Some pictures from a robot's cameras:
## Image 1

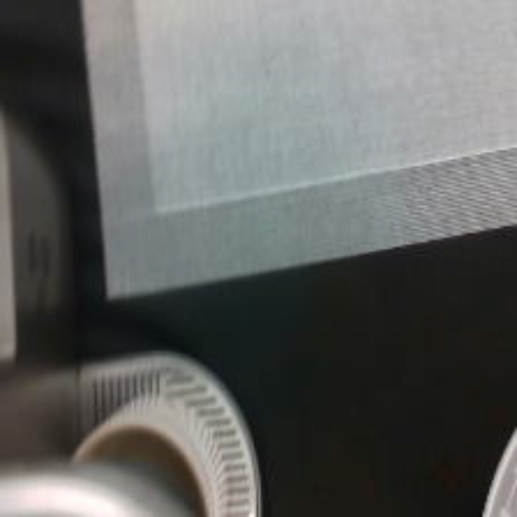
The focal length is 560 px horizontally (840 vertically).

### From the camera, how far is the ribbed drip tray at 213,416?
About 0.418 meters from the camera.

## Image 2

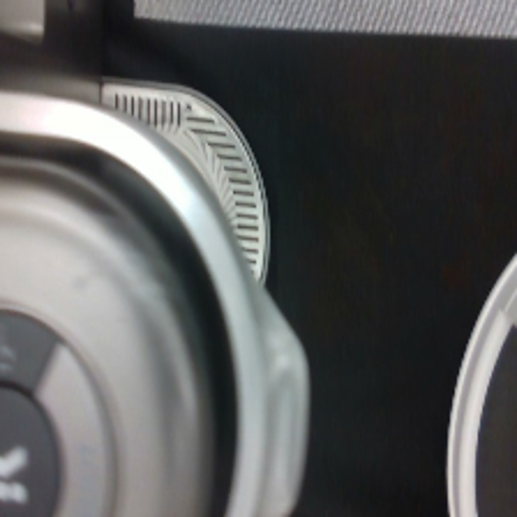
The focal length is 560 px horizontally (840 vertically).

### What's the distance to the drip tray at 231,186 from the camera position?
Roughly 0.422 meters from the viewpoint.

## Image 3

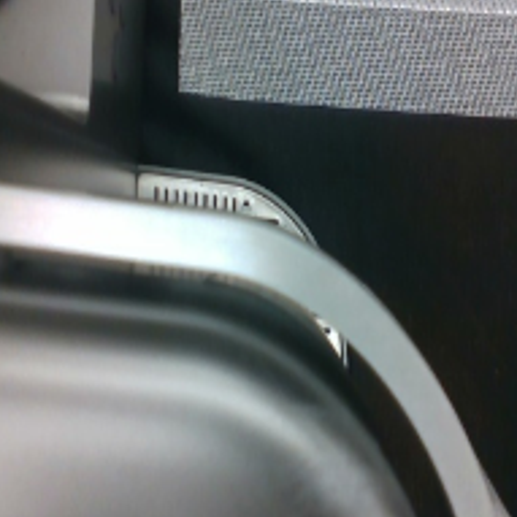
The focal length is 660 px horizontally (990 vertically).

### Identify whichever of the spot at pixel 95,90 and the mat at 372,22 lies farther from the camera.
I'd go with the mat at 372,22.

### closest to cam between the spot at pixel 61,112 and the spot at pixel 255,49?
That would be the spot at pixel 61,112.

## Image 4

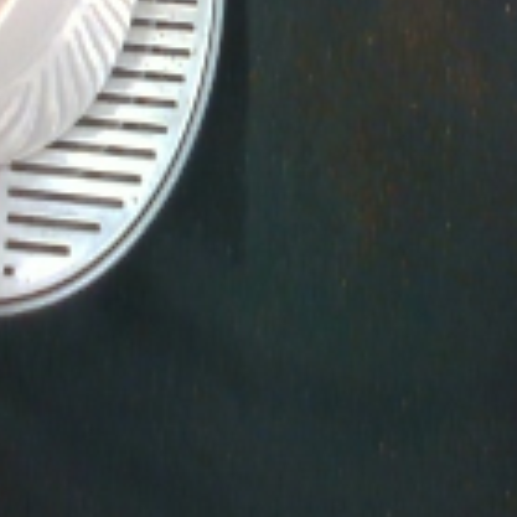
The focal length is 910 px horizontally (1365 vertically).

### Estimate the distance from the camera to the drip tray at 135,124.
0.300 meters from the camera.

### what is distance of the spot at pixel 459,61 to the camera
That's 0.319 meters.

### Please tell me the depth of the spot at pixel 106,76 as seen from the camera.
Maybe 0.290 meters.

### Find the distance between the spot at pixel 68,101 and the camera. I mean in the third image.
The spot at pixel 68,101 sits about 0.273 meters away.

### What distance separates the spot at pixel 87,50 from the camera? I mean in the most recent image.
The camera is 0.276 meters from the spot at pixel 87,50.

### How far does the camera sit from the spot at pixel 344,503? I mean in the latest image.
I'd estimate 0.317 meters.

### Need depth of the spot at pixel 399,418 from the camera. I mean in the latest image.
I'd estimate 0.317 meters.

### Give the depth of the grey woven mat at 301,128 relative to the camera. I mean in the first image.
Somewhere near 0.459 meters.

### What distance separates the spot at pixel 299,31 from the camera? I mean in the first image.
It's 0.464 meters away.

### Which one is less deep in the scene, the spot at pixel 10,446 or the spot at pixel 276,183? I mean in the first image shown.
That would be the spot at pixel 10,446.

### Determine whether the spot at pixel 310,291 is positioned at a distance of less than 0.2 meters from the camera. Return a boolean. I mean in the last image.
false

